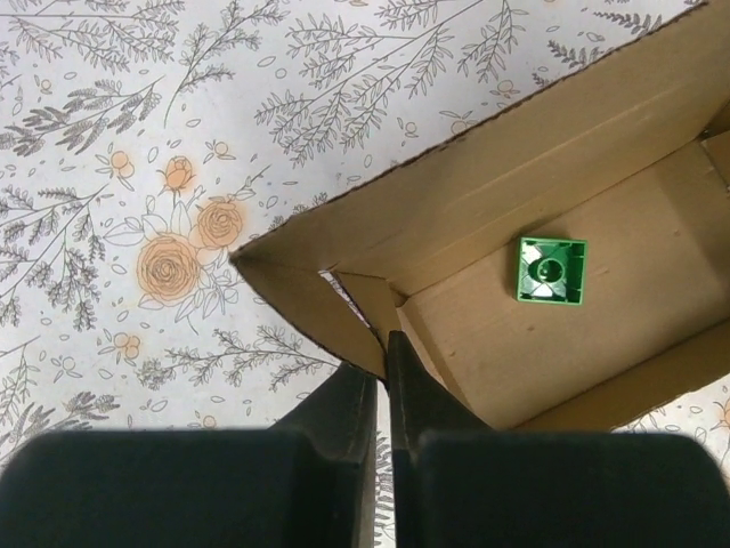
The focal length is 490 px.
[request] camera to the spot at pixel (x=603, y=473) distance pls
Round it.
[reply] 3 cm
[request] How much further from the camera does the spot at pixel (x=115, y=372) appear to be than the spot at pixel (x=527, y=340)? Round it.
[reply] 4 cm
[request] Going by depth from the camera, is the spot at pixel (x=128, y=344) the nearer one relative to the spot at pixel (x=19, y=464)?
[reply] no
